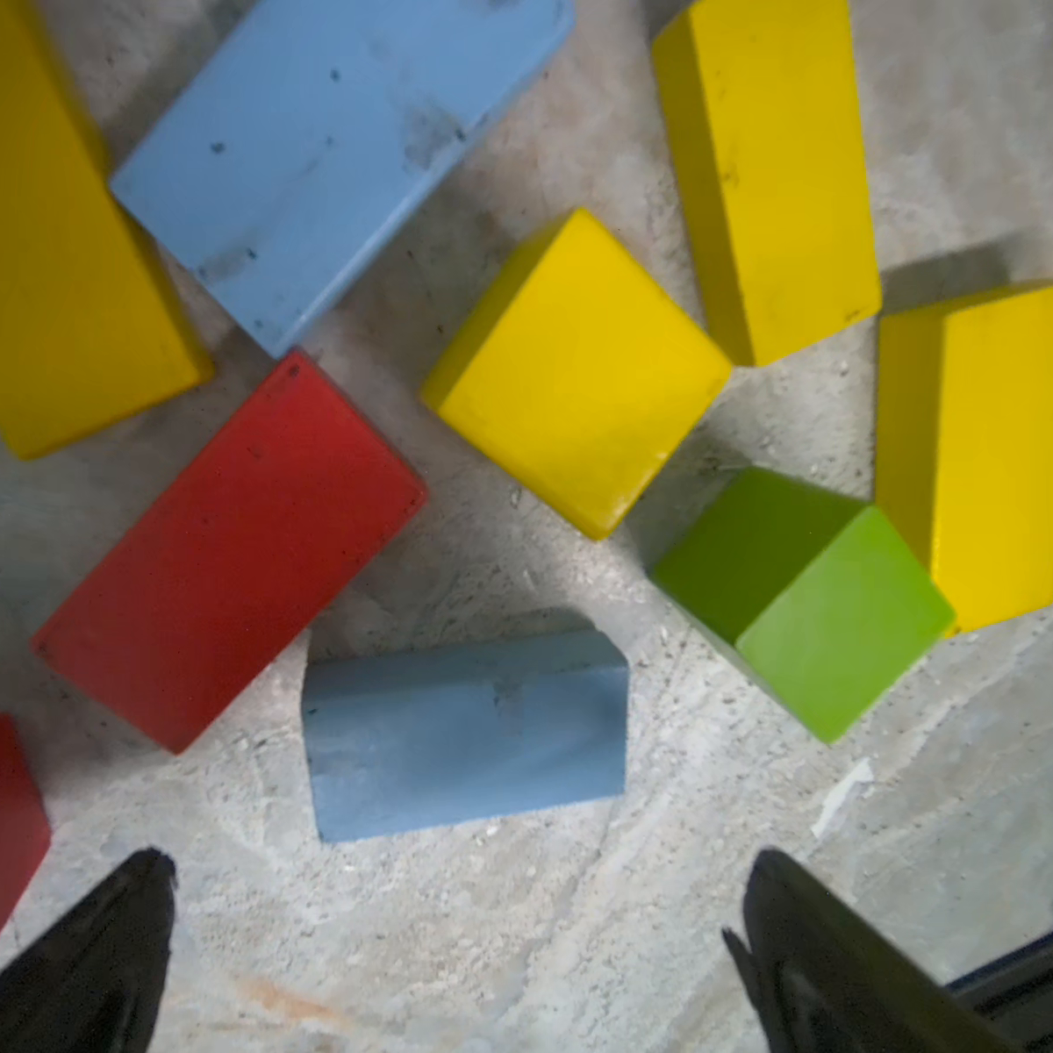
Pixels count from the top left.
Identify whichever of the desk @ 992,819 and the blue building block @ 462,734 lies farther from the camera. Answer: The desk
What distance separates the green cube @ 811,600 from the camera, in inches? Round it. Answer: 4 in
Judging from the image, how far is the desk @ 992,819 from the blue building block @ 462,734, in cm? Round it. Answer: 16 cm
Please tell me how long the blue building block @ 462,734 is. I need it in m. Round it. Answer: 0.06 m
